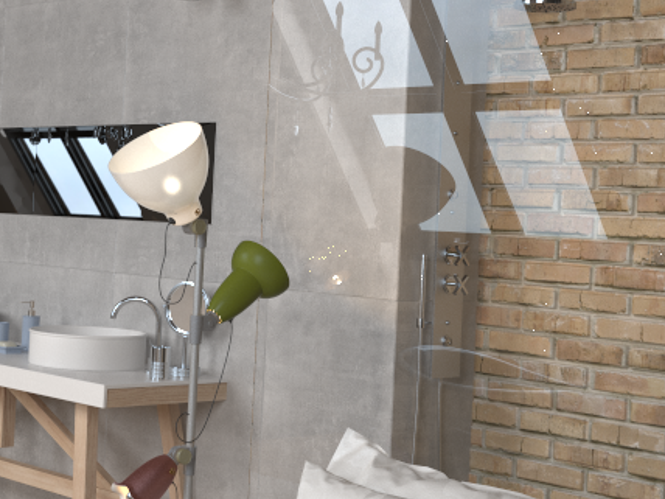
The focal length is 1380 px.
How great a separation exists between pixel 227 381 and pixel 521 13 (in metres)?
2.07

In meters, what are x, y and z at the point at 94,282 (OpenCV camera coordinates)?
(-0.96, 0.13, 5.52)

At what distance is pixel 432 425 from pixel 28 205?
9.23 ft

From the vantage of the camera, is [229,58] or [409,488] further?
[229,58]

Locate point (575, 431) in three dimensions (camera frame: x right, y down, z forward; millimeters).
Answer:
(557, 417, 3282)

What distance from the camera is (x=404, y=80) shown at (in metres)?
3.64

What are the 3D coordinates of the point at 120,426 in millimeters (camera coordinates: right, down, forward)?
(-829, 691, 5377)

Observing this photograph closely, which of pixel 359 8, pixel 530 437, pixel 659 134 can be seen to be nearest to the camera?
pixel 659 134

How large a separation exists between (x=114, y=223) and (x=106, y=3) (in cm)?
90

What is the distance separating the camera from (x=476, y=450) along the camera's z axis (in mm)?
3469

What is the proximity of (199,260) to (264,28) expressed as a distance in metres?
1.51

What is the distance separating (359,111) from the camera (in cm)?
374

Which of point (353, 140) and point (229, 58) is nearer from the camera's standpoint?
point (353, 140)

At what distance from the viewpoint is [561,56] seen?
332 cm

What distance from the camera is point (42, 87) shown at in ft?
19.0

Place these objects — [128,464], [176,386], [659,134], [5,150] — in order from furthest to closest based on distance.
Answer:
[5,150] → [128,464] → [176,386] → [659,134]

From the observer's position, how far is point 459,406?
3506 millimetres

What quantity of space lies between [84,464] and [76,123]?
1.55m

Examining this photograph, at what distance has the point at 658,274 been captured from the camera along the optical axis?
3.15 meters

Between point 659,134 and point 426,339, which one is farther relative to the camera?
point 426,339

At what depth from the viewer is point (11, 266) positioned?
19.4 ft

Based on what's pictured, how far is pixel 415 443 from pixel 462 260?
1.61ft

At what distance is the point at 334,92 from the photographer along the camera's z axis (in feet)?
12.5
